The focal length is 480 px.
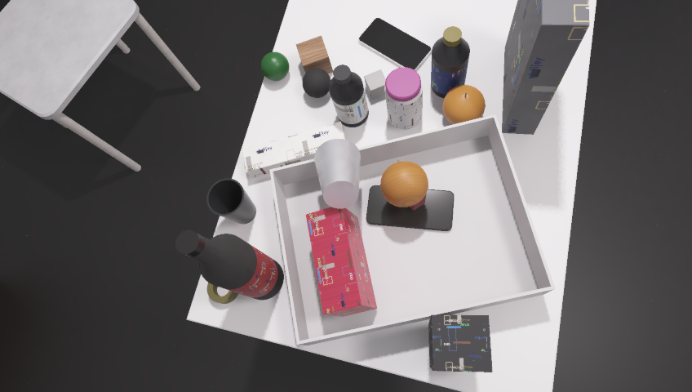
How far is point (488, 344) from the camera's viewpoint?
0.582 meters

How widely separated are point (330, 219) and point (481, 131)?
319 mm

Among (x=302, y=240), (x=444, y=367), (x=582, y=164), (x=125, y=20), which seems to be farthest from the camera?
(x=582, y=164)

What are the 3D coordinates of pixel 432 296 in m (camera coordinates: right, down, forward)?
(0.145, 0.168, 0.811)

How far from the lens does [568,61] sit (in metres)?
0.657

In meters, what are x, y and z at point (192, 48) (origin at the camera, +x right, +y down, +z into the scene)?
(-0.616, -0.590, 1.933)

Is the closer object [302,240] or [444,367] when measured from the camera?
[444,367]

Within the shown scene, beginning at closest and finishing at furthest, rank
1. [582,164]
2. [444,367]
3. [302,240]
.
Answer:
[444,367] < [302,240] < [582,164]

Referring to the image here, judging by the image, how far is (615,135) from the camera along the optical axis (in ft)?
5.158

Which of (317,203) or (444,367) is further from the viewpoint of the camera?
(317,203)

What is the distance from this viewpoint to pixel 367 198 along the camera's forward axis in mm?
881

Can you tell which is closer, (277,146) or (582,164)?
(277,146)

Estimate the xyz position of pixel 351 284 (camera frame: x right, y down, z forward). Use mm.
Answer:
(8, 135, 736)

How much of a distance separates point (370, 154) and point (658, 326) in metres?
1.093

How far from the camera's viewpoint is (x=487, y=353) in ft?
1.899

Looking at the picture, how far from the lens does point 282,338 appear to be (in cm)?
82.9

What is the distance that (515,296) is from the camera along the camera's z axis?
2.375ft

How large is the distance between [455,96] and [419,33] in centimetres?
20.4

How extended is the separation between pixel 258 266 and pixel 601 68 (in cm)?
147.3

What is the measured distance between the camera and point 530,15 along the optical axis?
68.0 cm

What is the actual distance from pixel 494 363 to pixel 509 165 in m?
0.318

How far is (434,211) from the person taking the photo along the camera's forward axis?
84.7 cm

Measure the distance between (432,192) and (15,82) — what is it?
1.295 meters
